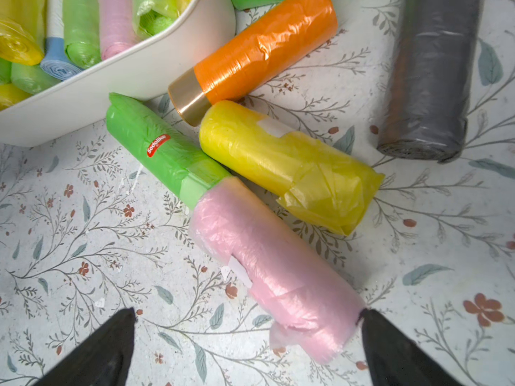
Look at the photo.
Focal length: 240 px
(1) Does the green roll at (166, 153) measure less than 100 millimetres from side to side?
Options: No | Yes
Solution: Yes
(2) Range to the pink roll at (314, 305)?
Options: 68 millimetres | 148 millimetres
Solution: 148 millimetres
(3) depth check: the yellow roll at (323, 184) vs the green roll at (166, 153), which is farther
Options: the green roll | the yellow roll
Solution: the green roll
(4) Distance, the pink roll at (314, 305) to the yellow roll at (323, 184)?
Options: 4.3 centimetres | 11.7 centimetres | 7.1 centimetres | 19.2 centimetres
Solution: 7.1 centimetres
